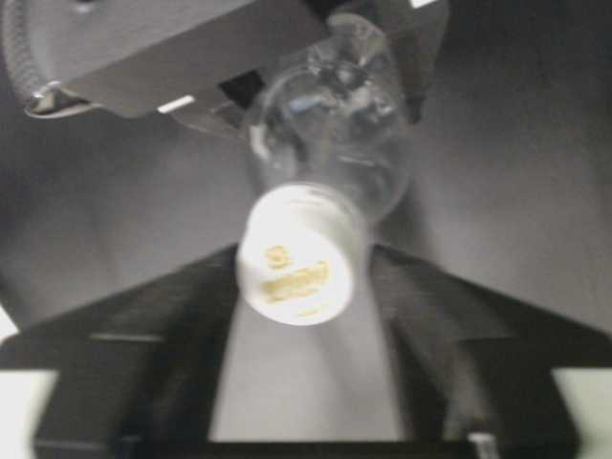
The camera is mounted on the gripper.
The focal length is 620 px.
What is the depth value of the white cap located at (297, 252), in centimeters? 15
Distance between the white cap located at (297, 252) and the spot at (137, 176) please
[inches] 10
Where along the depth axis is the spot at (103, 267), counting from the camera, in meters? 0.43
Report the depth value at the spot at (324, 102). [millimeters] 229
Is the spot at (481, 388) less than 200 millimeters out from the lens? yes
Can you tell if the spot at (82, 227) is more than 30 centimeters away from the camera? yes
